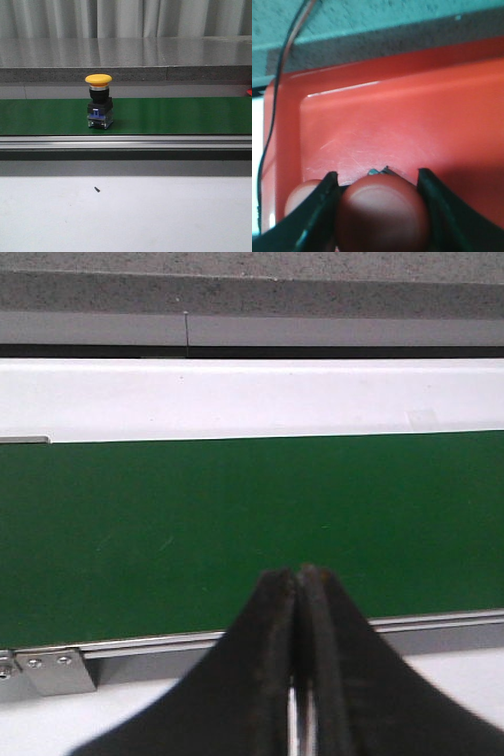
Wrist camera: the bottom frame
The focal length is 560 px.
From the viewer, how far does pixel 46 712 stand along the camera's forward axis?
0.368m

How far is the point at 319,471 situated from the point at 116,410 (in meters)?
0.214

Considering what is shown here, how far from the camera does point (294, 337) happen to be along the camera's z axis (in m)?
0.555

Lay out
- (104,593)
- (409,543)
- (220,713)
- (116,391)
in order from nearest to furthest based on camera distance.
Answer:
1. (220,713)
2. (104,593)
3. (409,543)
4. (116,391)

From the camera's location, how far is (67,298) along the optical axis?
0.495m

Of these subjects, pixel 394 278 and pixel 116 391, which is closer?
pixel 394 278

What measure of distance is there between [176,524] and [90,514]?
0.180ft

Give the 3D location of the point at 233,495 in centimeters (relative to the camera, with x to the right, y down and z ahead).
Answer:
(-1.2, -0.6, 38.5)

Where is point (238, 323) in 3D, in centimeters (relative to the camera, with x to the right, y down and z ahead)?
(-1.3, -17.3, 53.5)

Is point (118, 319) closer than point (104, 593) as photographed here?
No

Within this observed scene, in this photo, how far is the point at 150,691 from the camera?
0.378m

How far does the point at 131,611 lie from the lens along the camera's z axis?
334 millimetres

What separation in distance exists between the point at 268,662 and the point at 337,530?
0.297 m

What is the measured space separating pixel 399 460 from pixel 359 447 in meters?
0.031

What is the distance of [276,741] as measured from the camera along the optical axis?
0.069 metres

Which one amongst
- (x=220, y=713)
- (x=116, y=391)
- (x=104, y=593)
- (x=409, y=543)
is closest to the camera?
(x=220, y=713)

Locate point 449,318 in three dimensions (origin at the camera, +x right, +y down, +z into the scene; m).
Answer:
(0.193, -0.182, 0.533)

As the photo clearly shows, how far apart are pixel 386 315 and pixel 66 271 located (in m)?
0.286

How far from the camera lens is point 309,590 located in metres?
0.105

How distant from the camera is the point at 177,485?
388mm

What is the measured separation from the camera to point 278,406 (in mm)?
530

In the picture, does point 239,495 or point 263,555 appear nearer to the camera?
point 263,555

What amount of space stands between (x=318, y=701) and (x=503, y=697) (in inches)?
14.16
